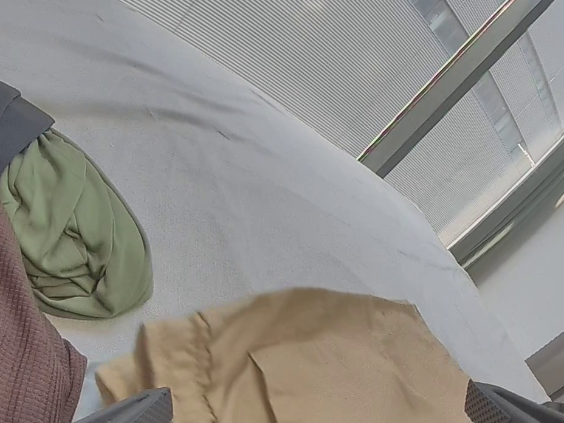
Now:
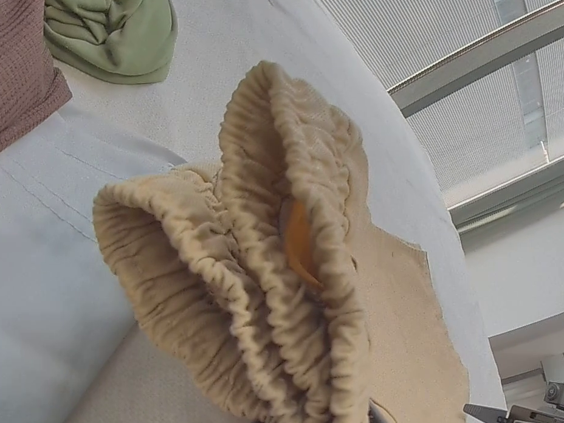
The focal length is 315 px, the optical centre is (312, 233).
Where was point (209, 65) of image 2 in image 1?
[186, 253]
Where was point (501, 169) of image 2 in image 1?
[488, 192]
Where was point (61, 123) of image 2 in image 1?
[89, 384]
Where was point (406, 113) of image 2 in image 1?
[385, 171]
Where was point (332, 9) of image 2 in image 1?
[286, 101]
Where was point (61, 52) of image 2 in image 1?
[59, 312]
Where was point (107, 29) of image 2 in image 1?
[92, 279]
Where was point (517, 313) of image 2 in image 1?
[549, 324]
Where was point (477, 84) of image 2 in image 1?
[439, 125]
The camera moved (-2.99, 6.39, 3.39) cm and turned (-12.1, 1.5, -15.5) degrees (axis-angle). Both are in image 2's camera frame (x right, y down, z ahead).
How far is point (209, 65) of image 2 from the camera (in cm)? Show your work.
In image 1: (186, 253)
Lens distortion: too large to triangulate
Depth by eye ~ 22.5 cm
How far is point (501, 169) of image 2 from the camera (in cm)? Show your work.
In image 1: (488, 192)
Lens distortion: too large to triangulate
Depth by eye ~ 185.6 cm
